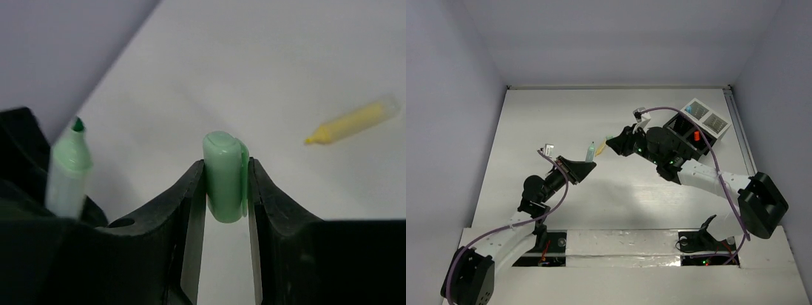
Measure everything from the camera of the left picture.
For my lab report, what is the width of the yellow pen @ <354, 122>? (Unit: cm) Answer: I'd put it at 2.3 cm.
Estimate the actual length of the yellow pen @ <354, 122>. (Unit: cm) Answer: About 10.4 cm, I think.
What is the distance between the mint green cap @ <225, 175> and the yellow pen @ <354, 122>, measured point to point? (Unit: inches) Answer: 8.7 in or so.
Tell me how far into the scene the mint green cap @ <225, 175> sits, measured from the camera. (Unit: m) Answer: It's roughly 0.130 m from the lens.
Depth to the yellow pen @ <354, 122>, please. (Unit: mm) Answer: It's about 308 mm away.
